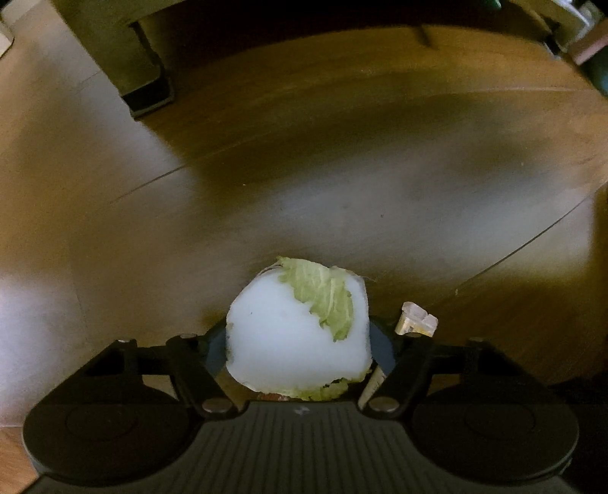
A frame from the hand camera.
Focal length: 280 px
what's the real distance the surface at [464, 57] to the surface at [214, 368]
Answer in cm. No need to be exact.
Roughly 31 cm.

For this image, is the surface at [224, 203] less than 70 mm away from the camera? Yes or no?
no

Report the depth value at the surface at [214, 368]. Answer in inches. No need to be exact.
4 in, roughly.

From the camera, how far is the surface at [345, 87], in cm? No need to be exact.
The depth is 17 cm.

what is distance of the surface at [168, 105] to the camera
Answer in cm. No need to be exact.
17 cm from the camera.

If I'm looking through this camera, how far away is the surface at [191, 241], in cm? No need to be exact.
Roughly 16 cm from the viewpoint.

